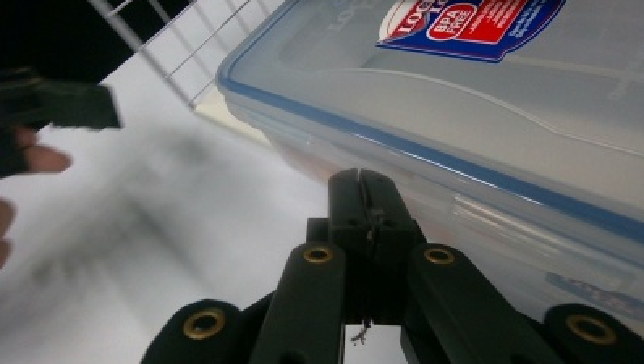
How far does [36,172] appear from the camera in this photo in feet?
0.643

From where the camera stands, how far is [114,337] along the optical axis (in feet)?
0.640

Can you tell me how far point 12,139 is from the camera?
0.181 meters

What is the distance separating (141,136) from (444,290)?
316 mm

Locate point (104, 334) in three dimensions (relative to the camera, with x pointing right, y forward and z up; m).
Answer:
(-0.124, 0.199, -0.087)

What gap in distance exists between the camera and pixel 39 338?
21.4 centimetres

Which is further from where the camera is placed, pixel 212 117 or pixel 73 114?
pixel 212 117

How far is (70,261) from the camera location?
0.247 meters

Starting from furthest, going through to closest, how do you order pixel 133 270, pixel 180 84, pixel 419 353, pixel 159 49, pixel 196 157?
pixel 159 49, pixel 180 84, pixel 196 157, pixel 133 270, pixel 419 353

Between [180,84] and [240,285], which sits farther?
[180,84]

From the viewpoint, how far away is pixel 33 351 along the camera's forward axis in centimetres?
20.9

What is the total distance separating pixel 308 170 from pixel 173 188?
0.359 feet

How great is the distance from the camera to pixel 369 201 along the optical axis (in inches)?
3.53

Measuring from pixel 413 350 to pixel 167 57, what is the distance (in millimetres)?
417

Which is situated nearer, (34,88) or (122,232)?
(34,88)

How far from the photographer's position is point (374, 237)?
0.260 ft

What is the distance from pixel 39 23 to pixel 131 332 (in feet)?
1.395

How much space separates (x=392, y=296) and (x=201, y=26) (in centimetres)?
42.4

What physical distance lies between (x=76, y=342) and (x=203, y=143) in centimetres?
15.1

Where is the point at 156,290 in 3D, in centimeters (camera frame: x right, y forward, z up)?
(-9.7, 20.4, -6.3)

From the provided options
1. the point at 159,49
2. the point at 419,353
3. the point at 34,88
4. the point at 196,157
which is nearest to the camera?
the point at 419,353

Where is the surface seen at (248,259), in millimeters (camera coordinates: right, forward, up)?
(-40, 194, -43)

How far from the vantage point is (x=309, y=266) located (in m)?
0.069
